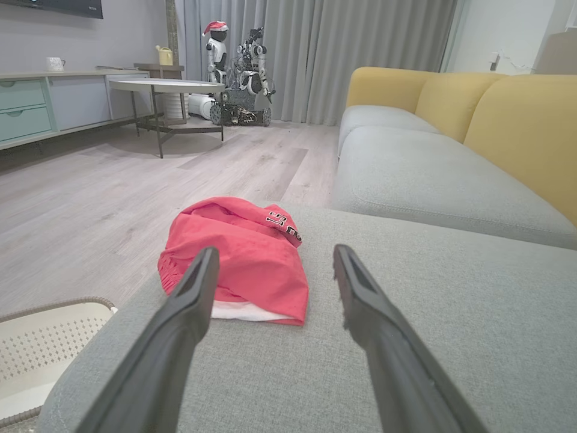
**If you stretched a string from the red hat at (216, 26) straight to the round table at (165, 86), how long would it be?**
Roughly 201 cm in a straight line.

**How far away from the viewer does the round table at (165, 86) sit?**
That's 190 cm.

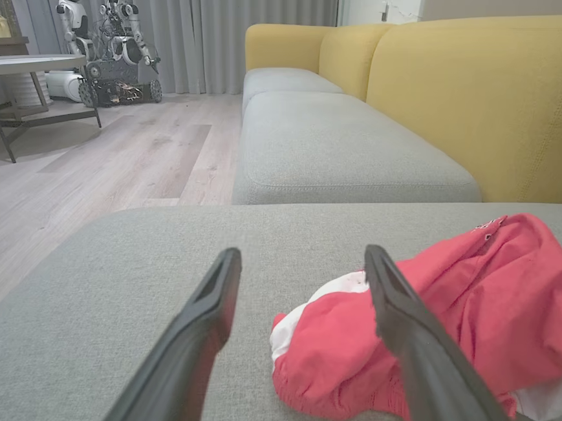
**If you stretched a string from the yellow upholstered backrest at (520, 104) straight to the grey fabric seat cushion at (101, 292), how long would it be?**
Roughly 83 cm in a straight line.

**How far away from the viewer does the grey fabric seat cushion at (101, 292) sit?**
That's 32 cm.

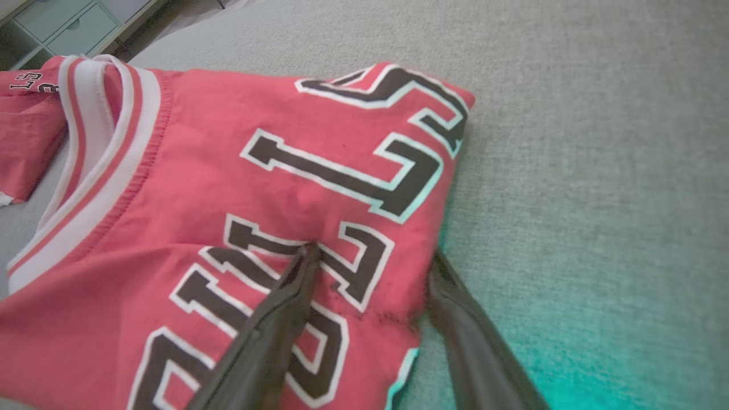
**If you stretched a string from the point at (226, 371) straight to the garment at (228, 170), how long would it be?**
Roughly 7 cm in a straight line.

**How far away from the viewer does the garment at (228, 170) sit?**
That's 10 cm.

